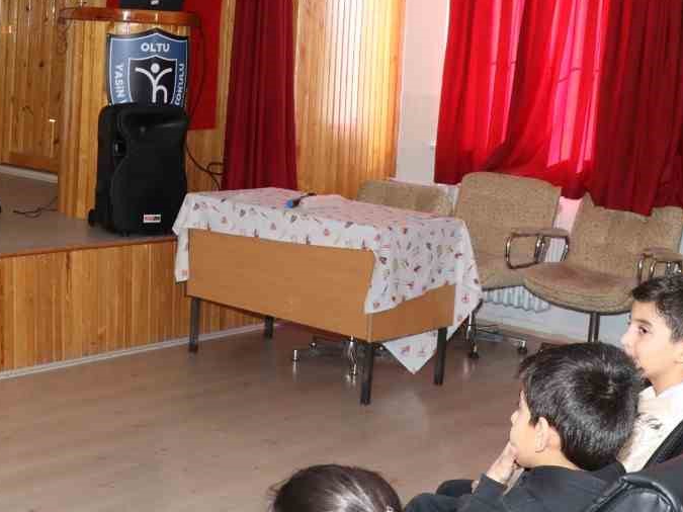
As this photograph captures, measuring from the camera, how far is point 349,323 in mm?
5612

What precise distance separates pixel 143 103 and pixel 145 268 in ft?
2.74

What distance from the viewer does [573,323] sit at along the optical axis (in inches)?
286

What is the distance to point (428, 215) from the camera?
599 centimetres

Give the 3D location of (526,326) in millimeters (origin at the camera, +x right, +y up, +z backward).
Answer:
(982, -370, -7395)

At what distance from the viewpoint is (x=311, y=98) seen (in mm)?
7161

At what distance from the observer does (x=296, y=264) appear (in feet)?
19.0

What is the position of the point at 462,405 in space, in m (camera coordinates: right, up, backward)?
(0.51, -0.63, -5.85)

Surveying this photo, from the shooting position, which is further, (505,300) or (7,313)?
(505,300)

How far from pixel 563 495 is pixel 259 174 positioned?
4.66 m

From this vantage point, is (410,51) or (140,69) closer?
(140,69)

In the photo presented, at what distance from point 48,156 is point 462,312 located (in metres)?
4.04

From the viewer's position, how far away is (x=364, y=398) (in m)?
5.74

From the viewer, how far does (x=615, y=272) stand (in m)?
6.80

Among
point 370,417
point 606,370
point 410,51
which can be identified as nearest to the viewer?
point 606,370

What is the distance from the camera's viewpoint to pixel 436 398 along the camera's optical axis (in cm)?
594

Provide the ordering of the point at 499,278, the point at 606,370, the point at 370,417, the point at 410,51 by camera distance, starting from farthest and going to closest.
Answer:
the point at 410,51 → the point at 499,278 → the point at 370,417 → the point at 606,370

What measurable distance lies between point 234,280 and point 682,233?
2319mm

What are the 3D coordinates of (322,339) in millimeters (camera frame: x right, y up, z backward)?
(-101, -413, -6714)

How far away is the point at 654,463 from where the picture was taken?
8.41 ft

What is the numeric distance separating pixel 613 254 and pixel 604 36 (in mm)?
1127

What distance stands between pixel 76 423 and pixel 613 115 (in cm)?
329

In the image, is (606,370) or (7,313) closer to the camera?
(606,370)
